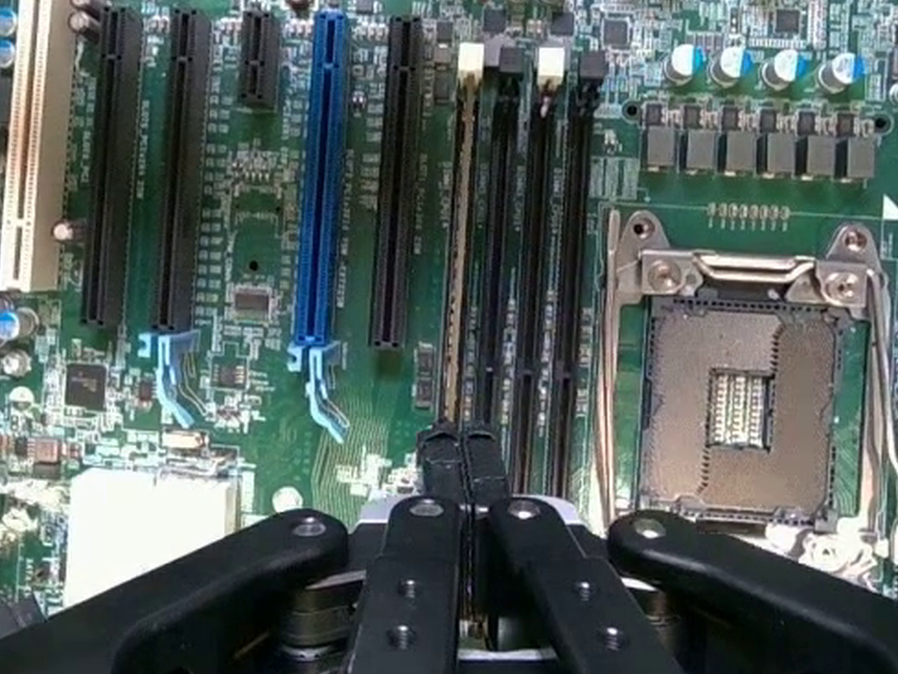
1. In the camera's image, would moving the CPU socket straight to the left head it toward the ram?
Yes
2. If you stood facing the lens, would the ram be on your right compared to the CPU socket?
Yes
